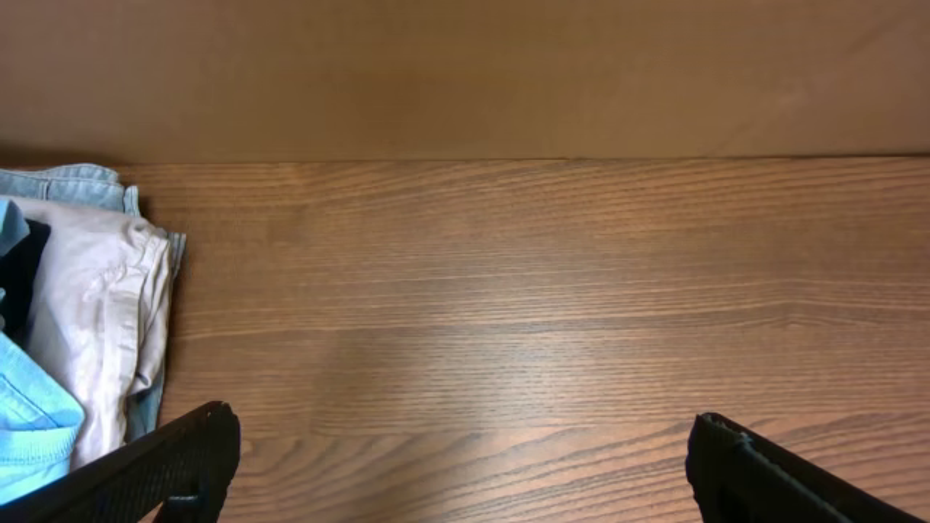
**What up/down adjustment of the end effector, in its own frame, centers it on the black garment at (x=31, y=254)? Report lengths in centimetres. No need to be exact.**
7 centimetres down

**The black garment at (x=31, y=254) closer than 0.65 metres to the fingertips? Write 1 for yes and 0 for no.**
1

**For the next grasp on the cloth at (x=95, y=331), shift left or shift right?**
Left

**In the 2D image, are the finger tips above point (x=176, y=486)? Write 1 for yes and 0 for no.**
1

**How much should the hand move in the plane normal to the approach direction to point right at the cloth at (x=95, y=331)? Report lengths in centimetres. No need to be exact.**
25 centimetres left, 11 centimetres down

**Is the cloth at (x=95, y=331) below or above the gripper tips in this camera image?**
Above

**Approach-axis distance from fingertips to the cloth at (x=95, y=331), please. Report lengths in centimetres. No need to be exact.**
19 centimetres

